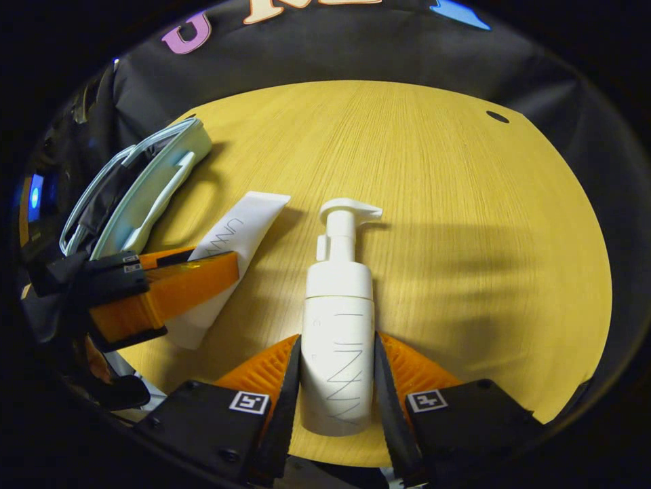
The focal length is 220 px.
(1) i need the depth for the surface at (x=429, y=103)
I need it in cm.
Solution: Approximately 31.9 cm.
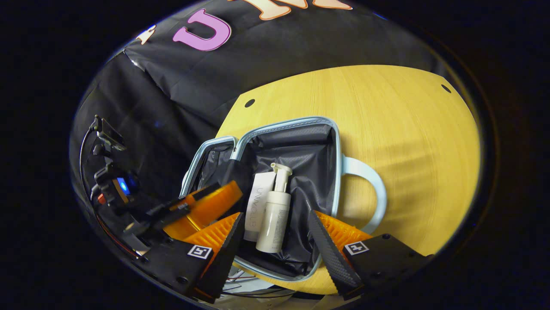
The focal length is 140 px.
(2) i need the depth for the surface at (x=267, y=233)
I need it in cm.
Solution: Approximately 20.6 cm.
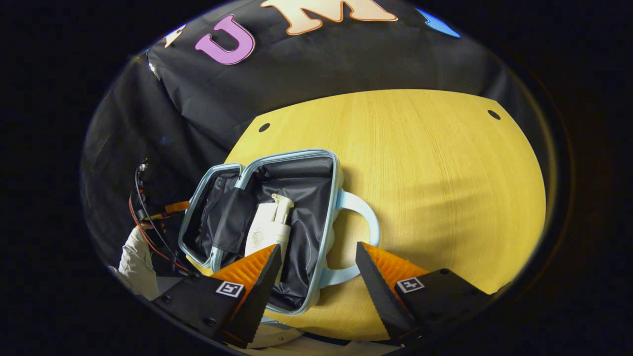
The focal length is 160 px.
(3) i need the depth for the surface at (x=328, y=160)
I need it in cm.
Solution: Approximately 28.4 cm.
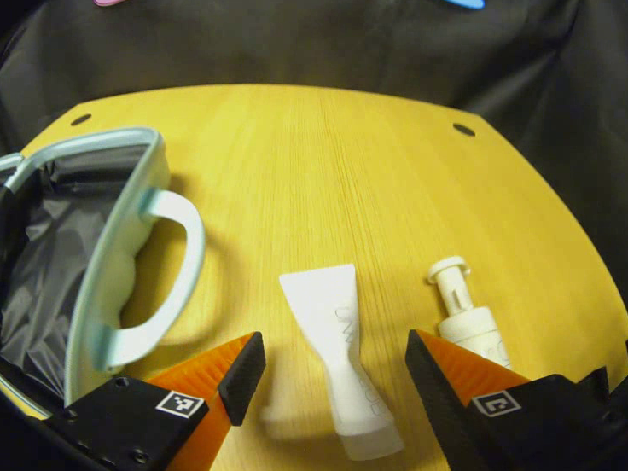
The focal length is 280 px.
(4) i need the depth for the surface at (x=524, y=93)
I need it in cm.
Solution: Approximately 47.1 cm.
